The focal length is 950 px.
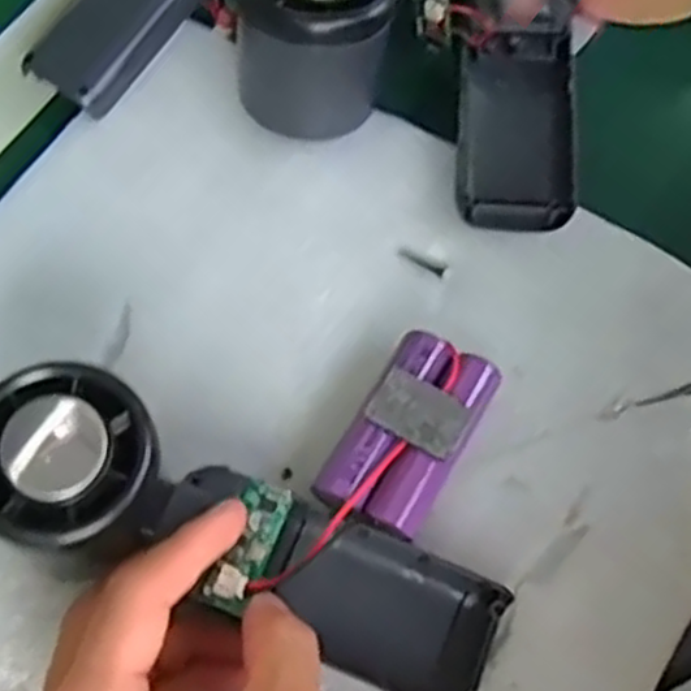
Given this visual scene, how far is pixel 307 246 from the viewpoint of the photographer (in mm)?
353

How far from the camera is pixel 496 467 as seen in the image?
0.317 metres

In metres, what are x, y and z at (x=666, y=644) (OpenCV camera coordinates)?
(0.097, 0.091, 0.294)

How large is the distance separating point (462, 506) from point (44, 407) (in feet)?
0.445

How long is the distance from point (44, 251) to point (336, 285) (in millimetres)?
109

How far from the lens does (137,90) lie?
0.373m

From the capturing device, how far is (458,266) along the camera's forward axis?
14.07 inches

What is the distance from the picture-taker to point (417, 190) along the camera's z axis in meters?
0.368

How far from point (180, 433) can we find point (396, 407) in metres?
0.077

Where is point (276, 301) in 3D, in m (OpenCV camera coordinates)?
(-0.025, -0.016, 0.346)

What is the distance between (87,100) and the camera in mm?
369

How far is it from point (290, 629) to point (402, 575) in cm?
5.3

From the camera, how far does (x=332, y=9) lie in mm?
335

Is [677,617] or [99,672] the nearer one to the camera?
[99,672]

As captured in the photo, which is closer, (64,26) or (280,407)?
(280,407)

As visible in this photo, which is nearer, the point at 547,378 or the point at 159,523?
the point at 159,523

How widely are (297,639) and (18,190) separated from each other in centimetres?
20.7

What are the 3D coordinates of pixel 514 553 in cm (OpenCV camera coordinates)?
(5.3, 6.6, 30.5)

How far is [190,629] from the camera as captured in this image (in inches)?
11.22

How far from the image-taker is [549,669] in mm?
292

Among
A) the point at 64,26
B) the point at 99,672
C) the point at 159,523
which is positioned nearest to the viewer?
the point at 99,672

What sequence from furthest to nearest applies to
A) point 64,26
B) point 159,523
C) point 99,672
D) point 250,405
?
point 64,26, point 250,405, point 159,523, point 99,672

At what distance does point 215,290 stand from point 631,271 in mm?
153
